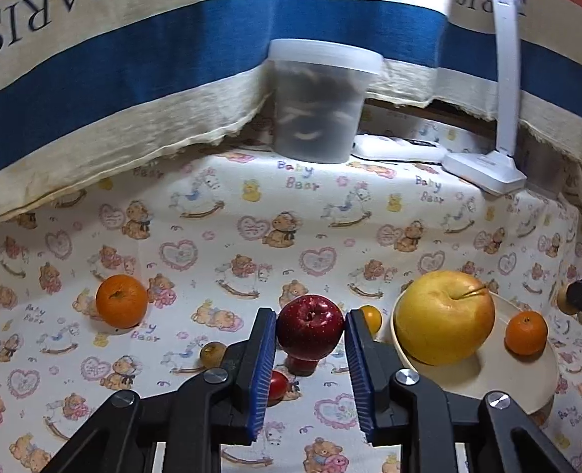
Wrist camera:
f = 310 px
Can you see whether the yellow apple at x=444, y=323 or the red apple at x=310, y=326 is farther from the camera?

yellow apple

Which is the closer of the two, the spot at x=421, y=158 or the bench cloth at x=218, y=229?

bench cloth at x=218, y=229

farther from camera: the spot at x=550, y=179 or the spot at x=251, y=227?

spot at x=550, y=179

